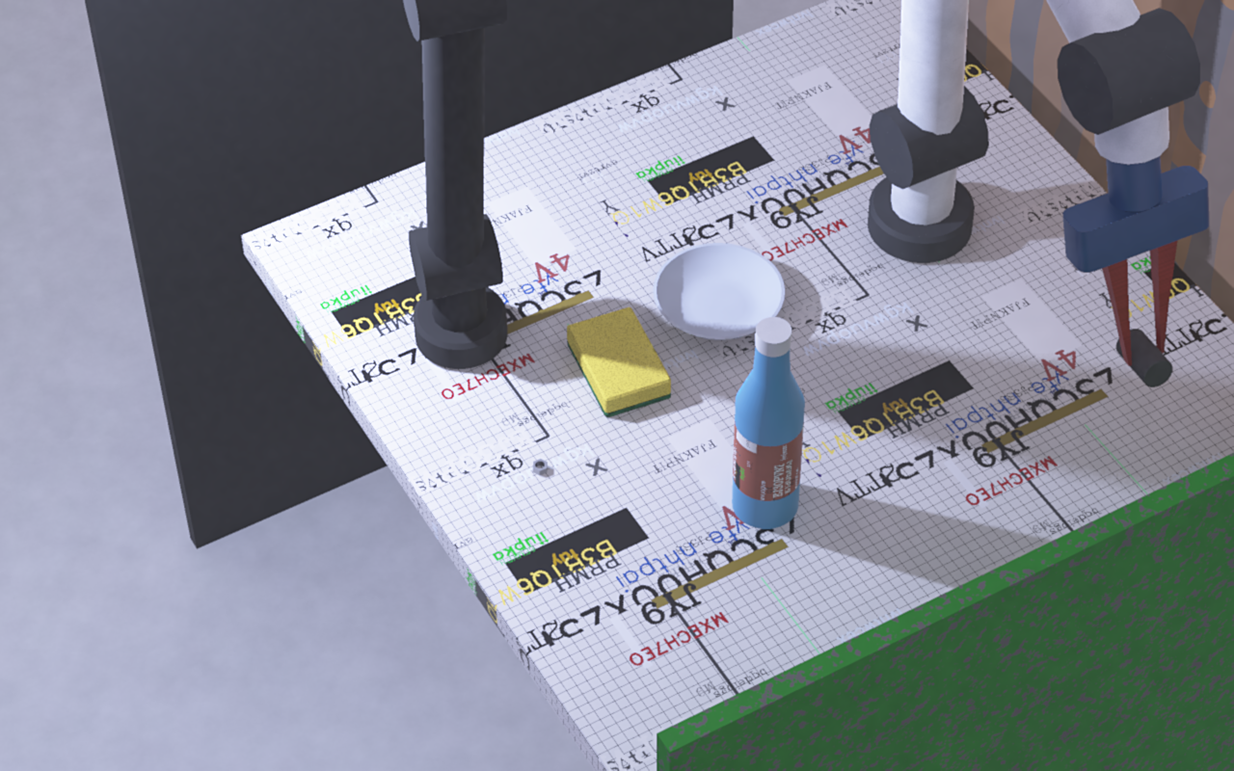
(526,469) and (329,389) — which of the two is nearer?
(526,469)

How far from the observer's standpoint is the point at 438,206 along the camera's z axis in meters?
2.52

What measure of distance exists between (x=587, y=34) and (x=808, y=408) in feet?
2.84

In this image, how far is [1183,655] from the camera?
2528mm

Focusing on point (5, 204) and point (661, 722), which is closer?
point (661, 722)

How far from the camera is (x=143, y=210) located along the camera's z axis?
125.37 inches

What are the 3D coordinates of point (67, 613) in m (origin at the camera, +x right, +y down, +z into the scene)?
(-0.684, 0.284, 3.572)

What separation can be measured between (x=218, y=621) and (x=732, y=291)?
1093 mm

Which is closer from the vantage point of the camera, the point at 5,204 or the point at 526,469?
the point at 526,469

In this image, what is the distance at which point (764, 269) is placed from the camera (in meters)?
2.73

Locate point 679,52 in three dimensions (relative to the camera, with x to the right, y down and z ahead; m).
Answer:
(0.075, -0.403, 3.470)

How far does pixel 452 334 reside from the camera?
8.730 feet

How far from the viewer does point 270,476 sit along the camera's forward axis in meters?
3.61

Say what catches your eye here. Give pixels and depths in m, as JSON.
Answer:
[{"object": "sponge", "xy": [618, 361], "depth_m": 2.649}, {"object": "bowl", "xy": [718, 290], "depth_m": 2.737}]

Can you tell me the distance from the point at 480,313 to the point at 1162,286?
632 mm

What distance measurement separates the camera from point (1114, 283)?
2409 mm

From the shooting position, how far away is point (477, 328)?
266.6cm

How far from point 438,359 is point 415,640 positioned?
93.6cm
